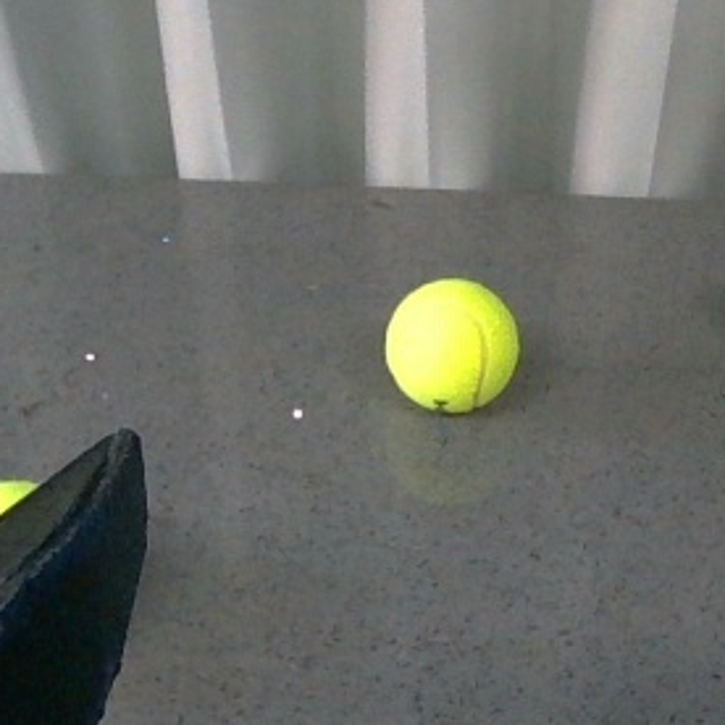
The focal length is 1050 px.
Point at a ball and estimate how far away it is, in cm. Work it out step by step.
Pixel: (450, 348)
Edges: (453, 279), (453, 411)
Span in pixels = 411 - 279 = 132 px
Real span ≈ 6.5 cm
Depth = focal length * real span / span in pixels = 1050 * 6.5 / 132 = 51.7 cm
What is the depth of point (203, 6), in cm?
67.0
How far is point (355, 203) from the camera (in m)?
0.729
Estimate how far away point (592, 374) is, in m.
0.575
